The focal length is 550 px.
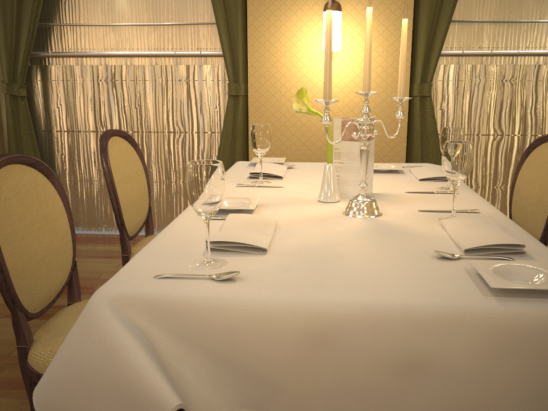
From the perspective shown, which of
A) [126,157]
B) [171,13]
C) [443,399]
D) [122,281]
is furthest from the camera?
[171,13]

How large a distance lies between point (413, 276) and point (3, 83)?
3673 mm

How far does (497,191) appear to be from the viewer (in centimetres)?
390

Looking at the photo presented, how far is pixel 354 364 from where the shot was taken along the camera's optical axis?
1.02m

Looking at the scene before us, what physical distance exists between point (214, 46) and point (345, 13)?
0.96 m

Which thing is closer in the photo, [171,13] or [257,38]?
[257,38]

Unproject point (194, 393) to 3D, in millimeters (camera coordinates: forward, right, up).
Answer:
(1051, -152, -360)

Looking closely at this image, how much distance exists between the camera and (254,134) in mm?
2090

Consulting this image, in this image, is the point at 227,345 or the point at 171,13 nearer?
the point at 227,345

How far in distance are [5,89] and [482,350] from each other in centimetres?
384

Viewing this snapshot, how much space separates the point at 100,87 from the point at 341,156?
2700 millimetres

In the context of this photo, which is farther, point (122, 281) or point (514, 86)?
point (514, 86)

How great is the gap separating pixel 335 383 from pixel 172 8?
11.2 ft

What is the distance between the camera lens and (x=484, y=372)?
1.00 m

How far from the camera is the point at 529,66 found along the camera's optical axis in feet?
12.2

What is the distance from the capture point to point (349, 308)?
1.01m

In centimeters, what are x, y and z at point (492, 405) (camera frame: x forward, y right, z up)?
(102, 41, -37)

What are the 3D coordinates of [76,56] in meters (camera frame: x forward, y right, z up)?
(3.96, -1.42, 1.07)

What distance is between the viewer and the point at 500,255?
1.27m

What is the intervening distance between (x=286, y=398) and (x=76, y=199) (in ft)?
11.6

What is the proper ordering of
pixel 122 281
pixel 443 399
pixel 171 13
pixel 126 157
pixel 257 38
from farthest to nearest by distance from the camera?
pixel 171 13 > pixel 257 38 > pixel 126 157 > pixel 122 281 > pixel 443 399

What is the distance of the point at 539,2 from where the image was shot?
12.0 feet

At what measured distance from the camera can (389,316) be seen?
39.5 inches
